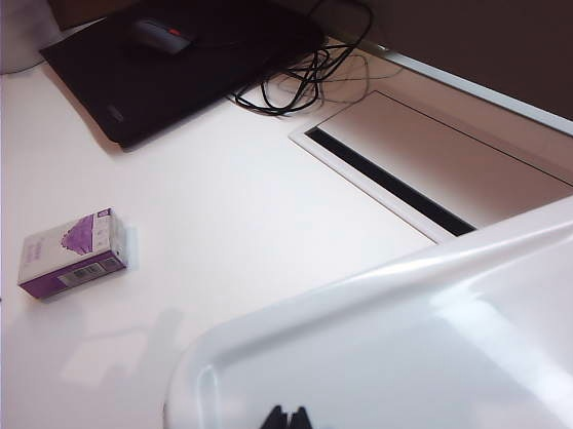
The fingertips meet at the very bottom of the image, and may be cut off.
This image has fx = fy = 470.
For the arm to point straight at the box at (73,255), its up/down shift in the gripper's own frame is 11.0 centimeters down.
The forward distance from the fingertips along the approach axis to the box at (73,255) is 23.2 centimeters.
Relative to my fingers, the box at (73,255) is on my left.
